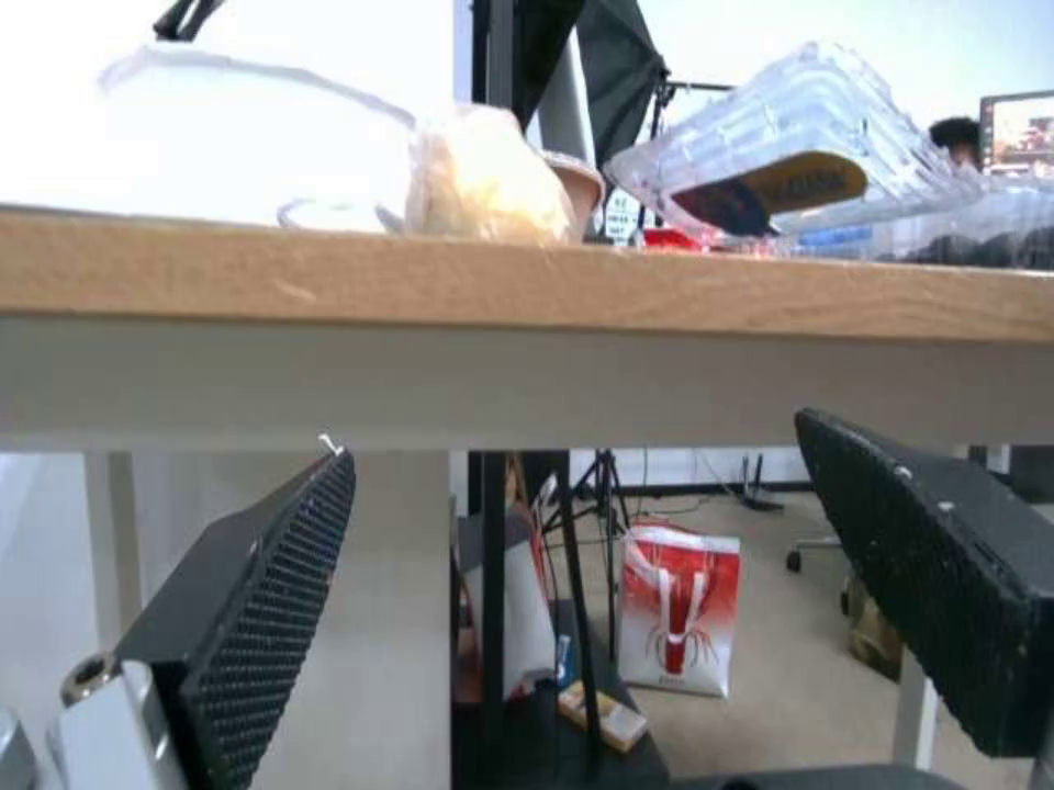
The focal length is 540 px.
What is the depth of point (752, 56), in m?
2.688
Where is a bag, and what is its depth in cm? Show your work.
Location: (679, 596)
Edges: (619, 602), (735, 613)
Size in the image = √((735 − 619)² + (613 − 602)²) = 117 px
Actual size ≈ 29.2 cm
Distance from the camera = focal length × actual size / size in the image = 540 × 29.2 / 117 = 134.8 cm
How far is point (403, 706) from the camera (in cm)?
83.6
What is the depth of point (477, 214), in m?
0.236
